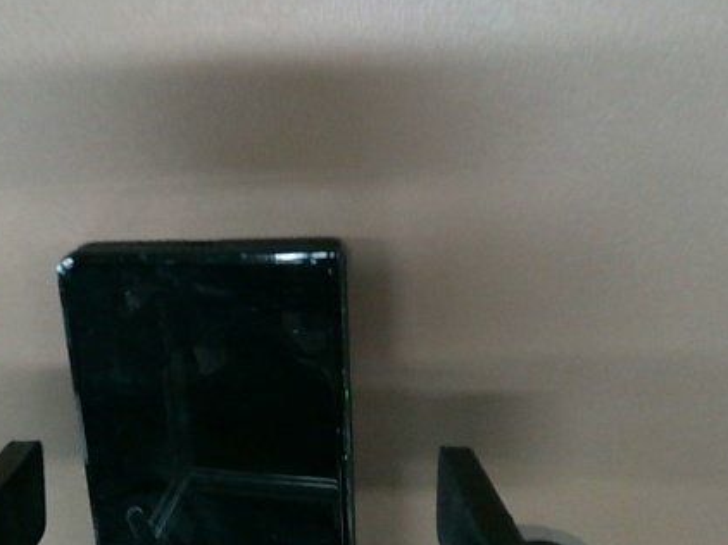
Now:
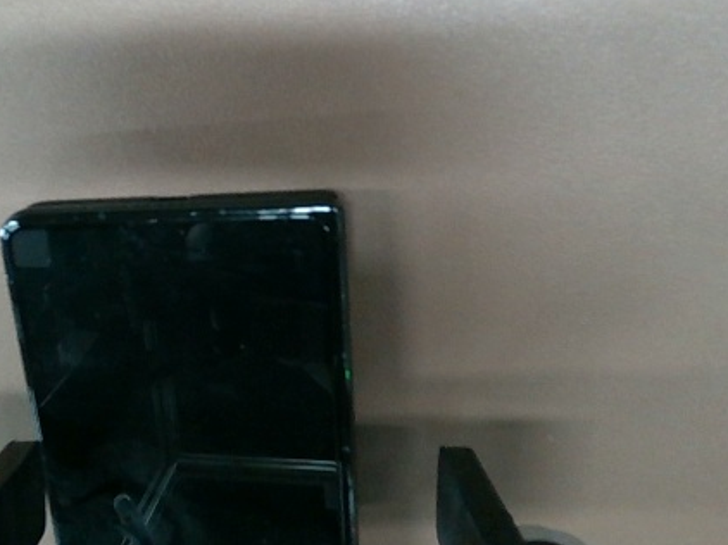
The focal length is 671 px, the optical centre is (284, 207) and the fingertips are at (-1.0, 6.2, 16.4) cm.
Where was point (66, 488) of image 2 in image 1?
[104, 486]
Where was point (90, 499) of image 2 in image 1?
[122, 498]
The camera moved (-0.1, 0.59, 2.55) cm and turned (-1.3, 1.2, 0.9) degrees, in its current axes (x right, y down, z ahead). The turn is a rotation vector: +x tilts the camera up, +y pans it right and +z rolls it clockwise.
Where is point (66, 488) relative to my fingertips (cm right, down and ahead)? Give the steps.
Match in image 1: (104, 486)
Lens distortion: small
With the camera's turn undone = (104, 486) rotated by (1.3, -1.2, -0.9) degrees = (95, 473)
Disparity in x = 95 - 66 = 29 px
Pixels from centre = 95 - 284 = -189 px
Depth = (focal length * move right - pixels from centre * move ahead) / disparity = (671 * (-0.1) - (-189) * 2.55) / 29 = (-67.1 - (-481.95)) / 29 = 414.85 / 29 = 14.3 cm
Right of the camera = (x - centre x) * depth / focal length = (66 - 284) * 14.3 / 671 = -4.6 cm
Down from the camera = (y - centre y) * depth / focal length = (488 - 207) * 14.3 / 671 = 6.0 cm
From the fingertips = (right, down, depth) - fingertips = (-4.6, 6.0, 14.3) - (-1.0, 6.2, 16.4) = (-3.6, -0.2, -2.1) cm
Would the fingertips close on that exact spot? maybe
